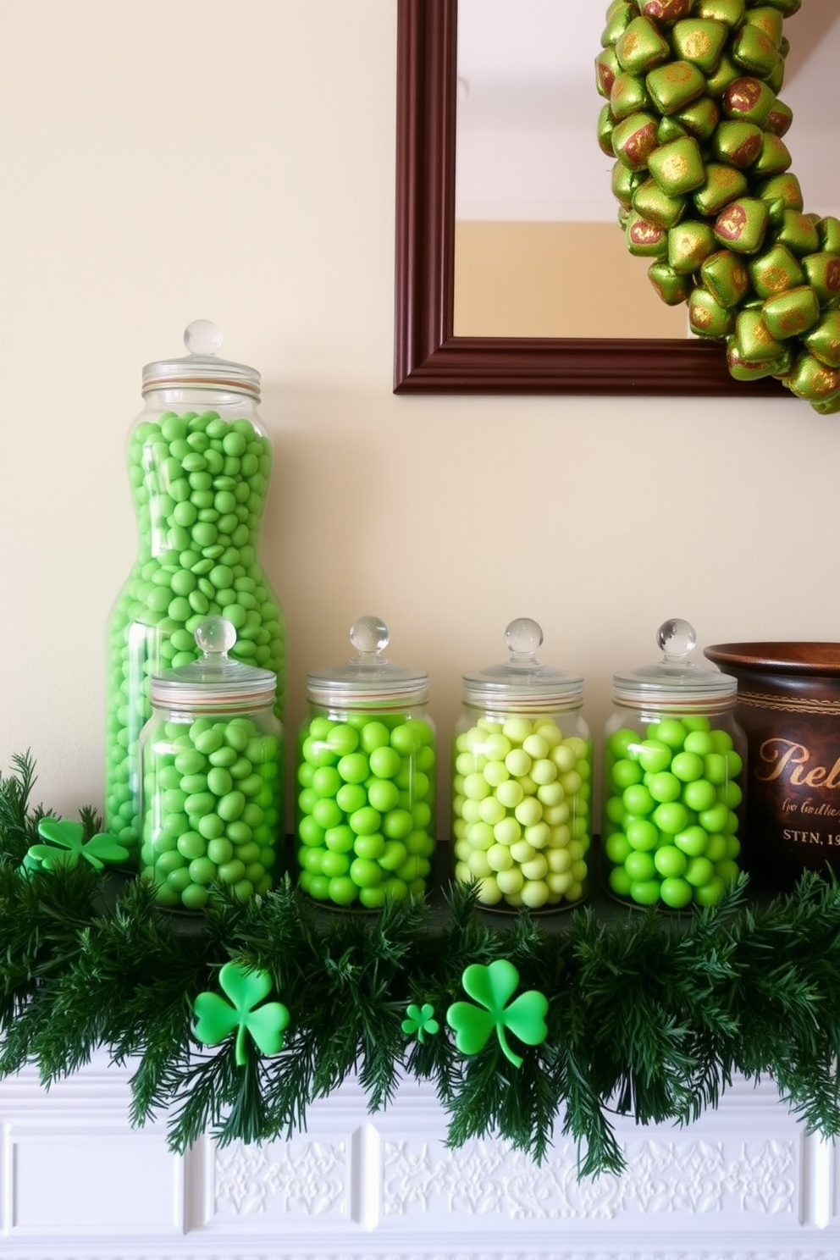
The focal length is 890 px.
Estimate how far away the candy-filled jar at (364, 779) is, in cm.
67.2
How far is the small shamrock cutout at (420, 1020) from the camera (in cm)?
57.1
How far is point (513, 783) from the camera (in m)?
0.676
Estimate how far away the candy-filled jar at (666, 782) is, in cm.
67.9
